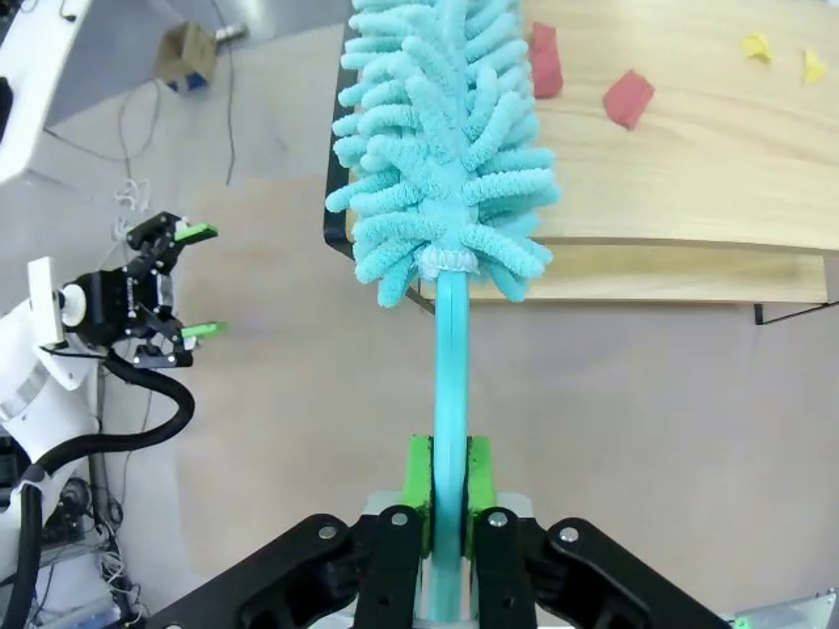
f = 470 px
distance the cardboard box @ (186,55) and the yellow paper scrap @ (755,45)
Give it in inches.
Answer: 83.3
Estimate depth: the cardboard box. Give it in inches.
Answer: 64.3
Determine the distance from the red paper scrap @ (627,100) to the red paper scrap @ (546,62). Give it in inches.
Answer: 1.9
